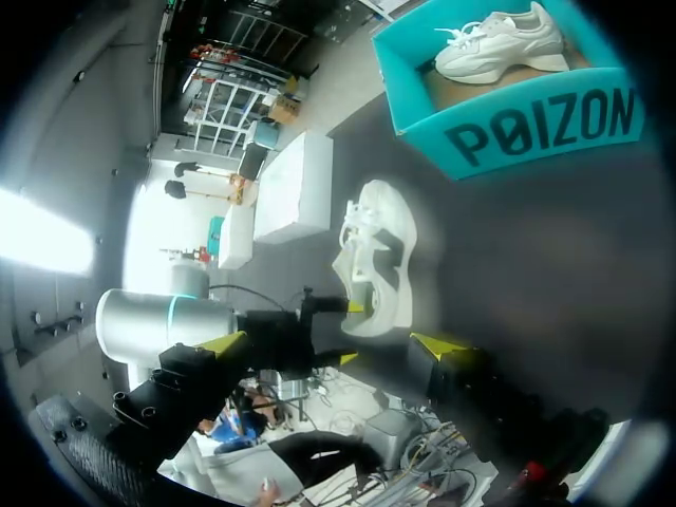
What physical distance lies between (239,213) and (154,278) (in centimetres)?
373.4

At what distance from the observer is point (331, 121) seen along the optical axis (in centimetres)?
211.6

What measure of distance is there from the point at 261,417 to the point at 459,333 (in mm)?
2609

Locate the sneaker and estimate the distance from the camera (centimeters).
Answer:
(380, 254), 36.7 centimeters

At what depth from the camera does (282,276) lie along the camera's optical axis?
32.43 inches

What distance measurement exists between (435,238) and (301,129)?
295.9 centimetres

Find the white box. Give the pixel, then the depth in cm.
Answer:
(295, 184), 57.5 cm

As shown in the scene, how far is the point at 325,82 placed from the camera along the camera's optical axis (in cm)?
232.6

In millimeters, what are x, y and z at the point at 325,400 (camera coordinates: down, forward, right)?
(1312, 1727, -49)

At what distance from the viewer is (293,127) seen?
295.6 cm

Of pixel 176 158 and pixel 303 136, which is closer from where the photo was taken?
pixel 303 136

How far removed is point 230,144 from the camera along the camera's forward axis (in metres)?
4.330

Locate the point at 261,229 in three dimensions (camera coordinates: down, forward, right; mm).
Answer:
(-97, 774, -251)

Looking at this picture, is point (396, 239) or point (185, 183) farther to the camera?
point (185, 183)

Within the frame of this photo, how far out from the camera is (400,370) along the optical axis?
1.217ft

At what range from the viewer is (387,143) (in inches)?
17.49

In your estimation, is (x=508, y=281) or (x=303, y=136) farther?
(x=303, y=136)

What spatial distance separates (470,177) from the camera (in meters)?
0.291

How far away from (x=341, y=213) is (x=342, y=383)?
1.531m

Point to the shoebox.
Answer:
(527, 126)
